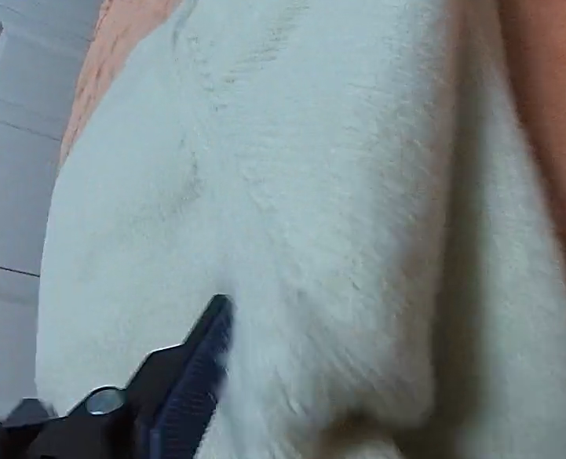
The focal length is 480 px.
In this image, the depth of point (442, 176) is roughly 9.9 centimeters.
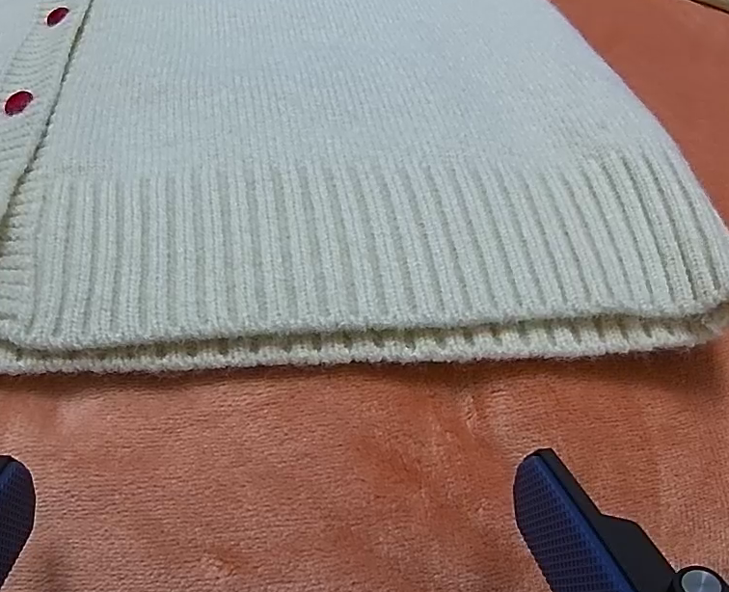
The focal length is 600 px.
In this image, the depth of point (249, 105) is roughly 18.7 centimeters.
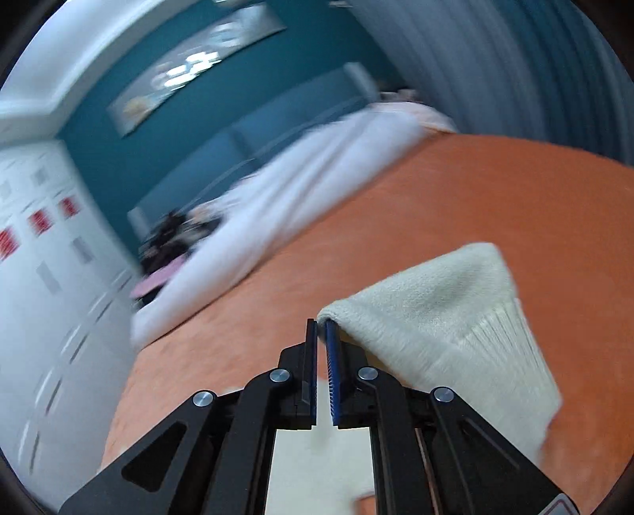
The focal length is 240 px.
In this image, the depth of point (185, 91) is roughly 124.5 centimeters.
